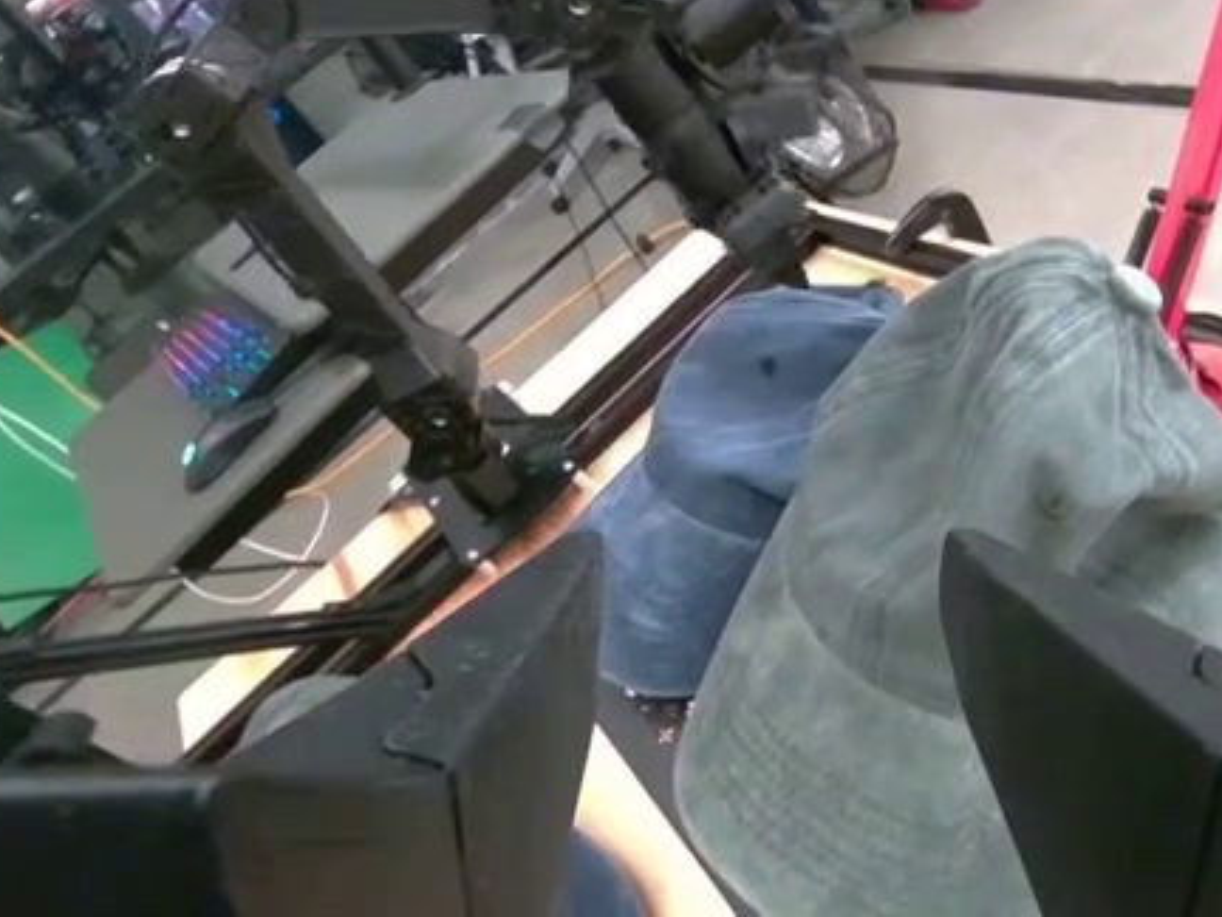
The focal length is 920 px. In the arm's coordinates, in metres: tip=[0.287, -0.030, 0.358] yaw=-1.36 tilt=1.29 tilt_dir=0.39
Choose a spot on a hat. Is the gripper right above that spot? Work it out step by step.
Hat: pixel (1025, 425)
Going straight down, the gripper lands: below the picture
Error right in the picture ~ 0.024 m
Error up in the picture ~ 0.111 m
Picture right, in the arm's axes = (cos(yaw), sin(yaw)) = (cos(-1.36), sin(-1.36)) = (0.209, -0.978)
Picture up, in the arm's axes = (-sin(yaw), cos(yaw)) = (0.978, 0.209)
Move = error right * picture right + error up * picture up = 0.024 * (0.209, -0.978) + 0.111 * (0.978, 0.209) = (0.114, 0.000) m
New position = tip + move = (0.287, -0.030) + (0.114, 0.000) = (0.401, -0.030) m
Distance to move = sqrt(0.114**2 + 0.000**2) = 0.114 m
Lined up (within 0.02 m)? 0.114 >= 0.02, so no
